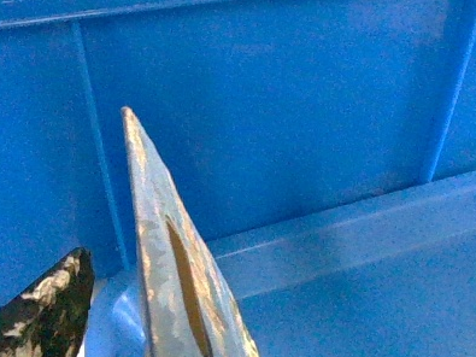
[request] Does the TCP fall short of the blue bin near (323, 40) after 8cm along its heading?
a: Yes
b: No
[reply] a
